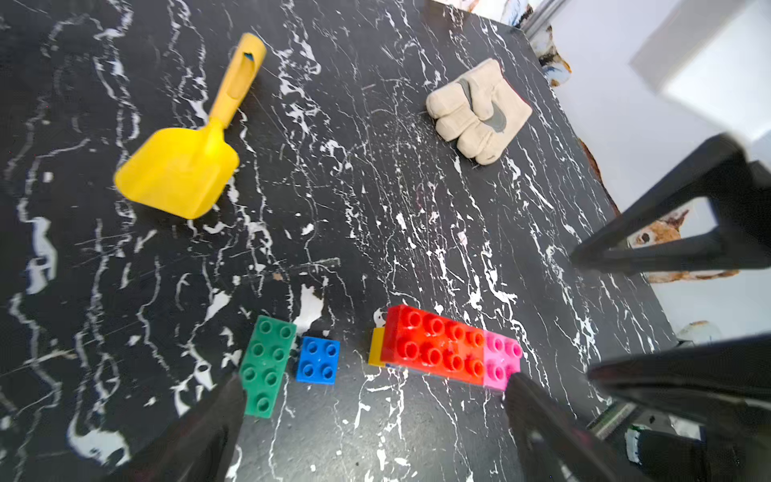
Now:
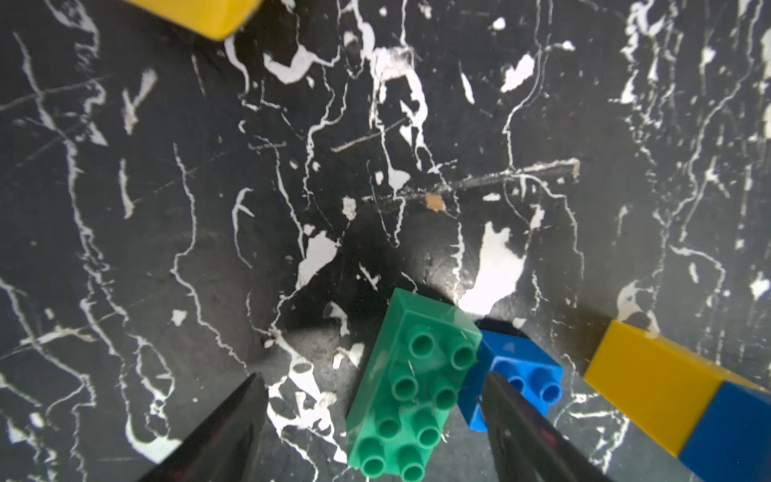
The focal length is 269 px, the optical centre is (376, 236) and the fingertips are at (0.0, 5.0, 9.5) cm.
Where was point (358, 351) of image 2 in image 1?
[237, 355]
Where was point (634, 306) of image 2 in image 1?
[382, 320]
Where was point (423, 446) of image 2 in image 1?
[269, 386]
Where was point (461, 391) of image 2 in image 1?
[290, 358]
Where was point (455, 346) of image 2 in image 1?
[282, 327]
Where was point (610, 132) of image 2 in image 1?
[349, 247]
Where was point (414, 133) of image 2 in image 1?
[266, 249]
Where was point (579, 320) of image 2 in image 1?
[357, 330]
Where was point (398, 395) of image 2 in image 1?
[254, 354]
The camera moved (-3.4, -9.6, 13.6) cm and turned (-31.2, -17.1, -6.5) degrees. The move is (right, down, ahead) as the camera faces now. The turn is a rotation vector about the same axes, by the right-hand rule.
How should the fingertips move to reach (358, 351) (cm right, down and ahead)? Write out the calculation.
In image 1: (237, 355)
Lens distortion: small
Without the rotation = (237, 355) rotated by (31.2, 17.1, 6.5) degrees = (331, 187)
Parallax in y = 187 - 351 = -164 px
Pixels from centre = 187 - 236 = -49 px
Depth = (focal length * move down - pixels from centre * move ahead) / parallax = (269 * (-9.6) - (-49) * 13.6) / (-164) = (-2582.4 - (-666.4)) / (-164) = -1916 / (-164) = 11.7 cm
Right of the camera ≈ -0.8 cm
Down from the camera ≈ 4.7 cm
Offset = (right, down, depth) - fingertips = (-0.8, 4.7, 11.7) - (0.0, 5.0, 9.5) = (-0.8, -0.3, 2.2) cm
Would the fingertips close on that exact spot? no
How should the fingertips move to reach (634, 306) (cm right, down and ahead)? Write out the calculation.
In image 1: (382, 320)
Lens distortion: small
Without the rotation = (382, 320) rotated by (31.2, 17.1, 6.5) degrees = (465, 174)
Parallax in x = 465 - 634 = -169 px
Pixels from centre = 465 - 376 = 89 px
Depth = (focal length * move right - pixels from centre * move ahead) / parallax = (269 * (-3.4) - 89 * 13.6) / (-169) = (-914.6 - 1210.4) / (-169) = -2125 / (-169) = 12.6 cm
Right of the camera ≈ 12.1 cm
Down from the camera ≈ 3.1 cm
Offset = (right, down, depth) - fingertips = (12.1, 3.1, 12.6) - (0.0, 5.0, 9.5) = (12.1, -1.9, 3.1) cm
Would the fingertips close on that exact spot? no
